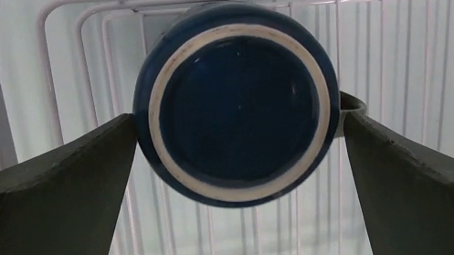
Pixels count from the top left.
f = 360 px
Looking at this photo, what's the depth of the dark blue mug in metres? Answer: 0.137
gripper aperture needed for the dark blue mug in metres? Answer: 0.080
